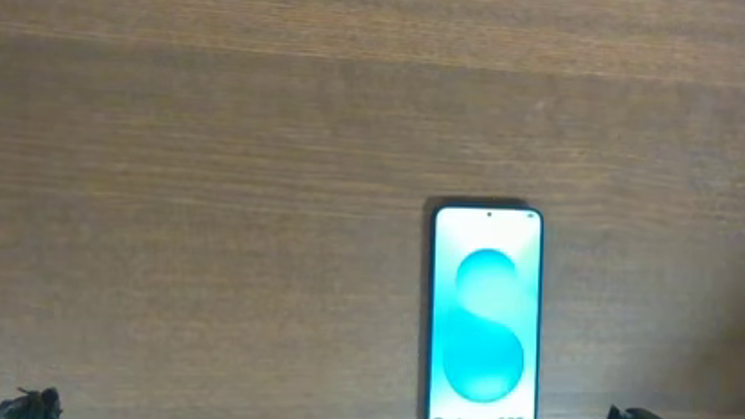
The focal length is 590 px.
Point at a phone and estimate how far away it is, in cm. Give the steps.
Position in the image: (488, 238)
Endpoints: (428, 323), (538, 325)
Size in pixels = sqrt((538 - 428)**2 + (325 - 323)**2) = 110 px
Real size ~ 7.5 cm
Depth = focal length * real size / size in pixels = 590 * 7.5 / 110 = 40.2 cm
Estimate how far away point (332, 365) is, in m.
0.388
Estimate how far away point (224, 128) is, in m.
0.381
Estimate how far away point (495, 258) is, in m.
0.390
